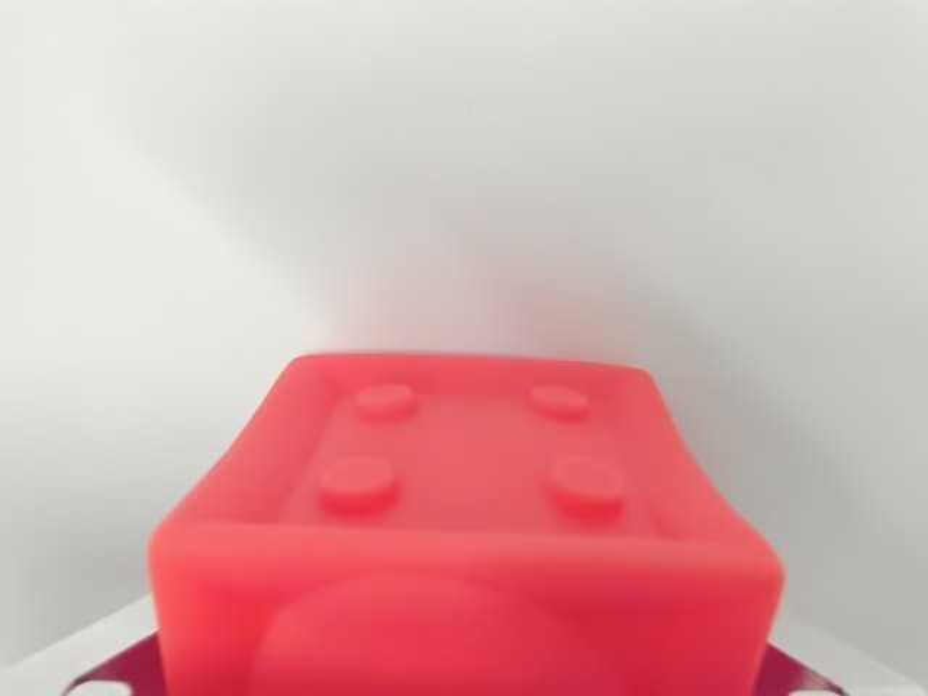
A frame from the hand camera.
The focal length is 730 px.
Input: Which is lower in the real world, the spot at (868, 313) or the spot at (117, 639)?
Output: The spot at (868, 313)
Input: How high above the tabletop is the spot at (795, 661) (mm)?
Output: 38 millimetres
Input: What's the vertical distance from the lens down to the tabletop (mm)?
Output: 109 millimetres
